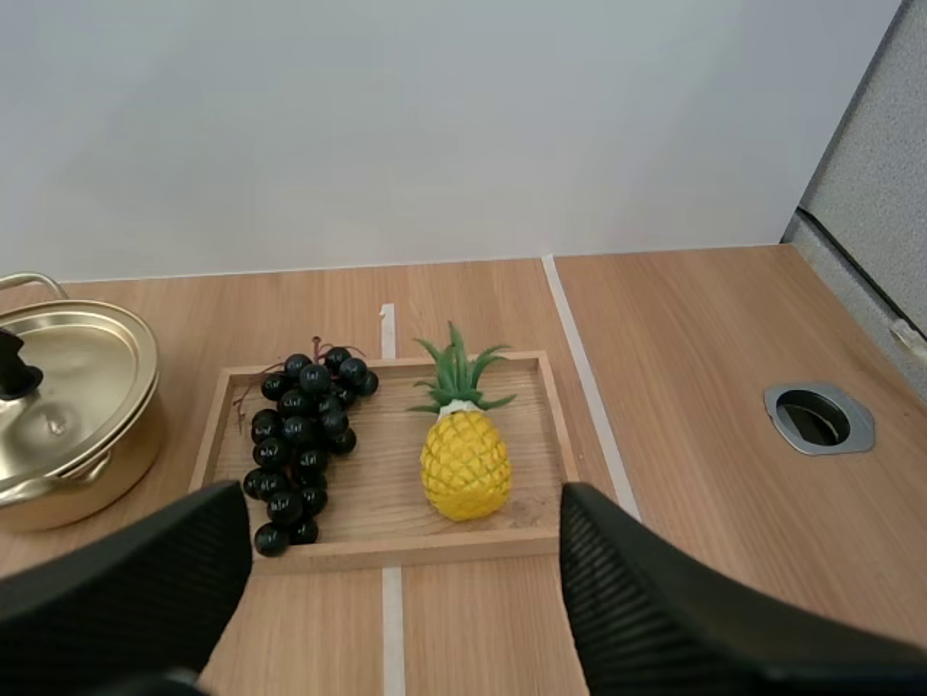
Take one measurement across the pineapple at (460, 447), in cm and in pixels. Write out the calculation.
True span ≈ 11.7 cm
Edge pixels: (458, 520), (464, 347)
Span in the image = √((464 − 458)² + (520 − 347)²) = 173 px
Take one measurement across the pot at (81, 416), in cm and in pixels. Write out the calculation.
True span ≈ 15.9 cm
Edge pixels: (81, 300), (81, 518)
Span in the image = 518 − 300 = 218 px
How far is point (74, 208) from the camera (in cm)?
48.7
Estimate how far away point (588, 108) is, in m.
0.470
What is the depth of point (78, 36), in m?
0.391
